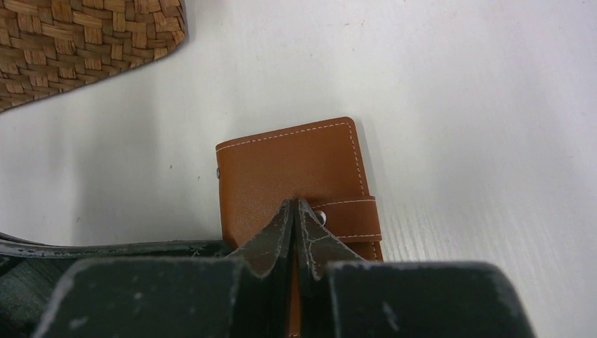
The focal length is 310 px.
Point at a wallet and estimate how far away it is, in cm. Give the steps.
Position in the image: (297, 162)
Edges: (220, 201), (368, 188)
Apparent size = sqrt((368 - 220)**2 + (201 - 188)**2) = 149 px
Physical size ~ 7.8 cm
Distance = focal length * physical size / apparent size = 310 * 7.8 / 149 = 16.2 cm
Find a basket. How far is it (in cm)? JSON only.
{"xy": [73, 41], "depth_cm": 16.7}
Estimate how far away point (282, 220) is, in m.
0.110
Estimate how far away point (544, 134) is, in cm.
14.9
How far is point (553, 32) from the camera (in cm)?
15.8
